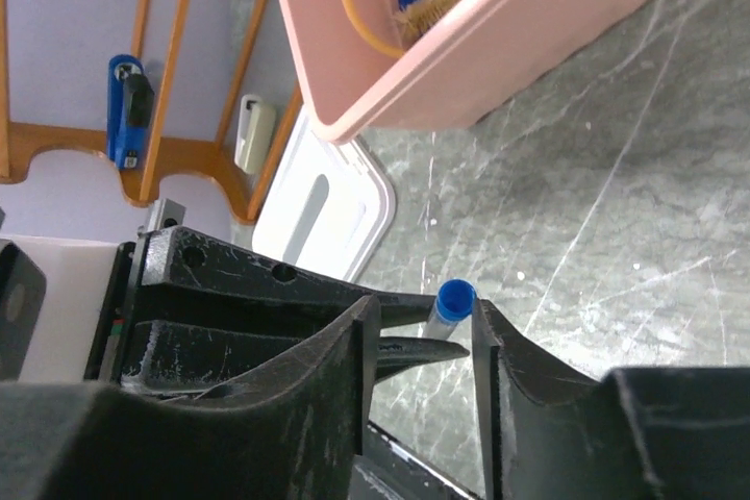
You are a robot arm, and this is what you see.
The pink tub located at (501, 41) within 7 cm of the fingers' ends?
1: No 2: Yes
1
